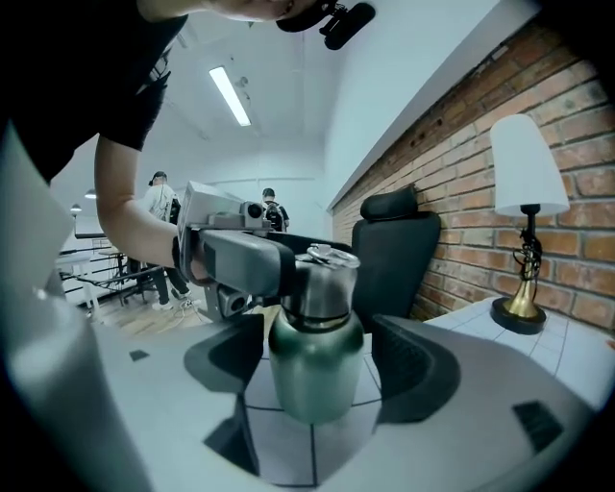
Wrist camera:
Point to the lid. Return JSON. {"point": [322, 279]}
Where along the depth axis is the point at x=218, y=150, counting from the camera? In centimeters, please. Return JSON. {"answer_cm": 288}
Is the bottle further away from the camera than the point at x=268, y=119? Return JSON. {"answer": false}
